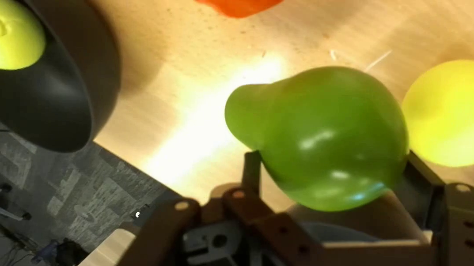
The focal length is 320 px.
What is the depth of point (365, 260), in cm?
8.9
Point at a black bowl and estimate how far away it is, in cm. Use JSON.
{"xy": [58, 93], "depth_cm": 34.1}
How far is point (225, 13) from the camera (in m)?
0.216
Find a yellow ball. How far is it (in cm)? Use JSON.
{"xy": [460, 102], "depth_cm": 16.7}
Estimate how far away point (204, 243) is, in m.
0.110
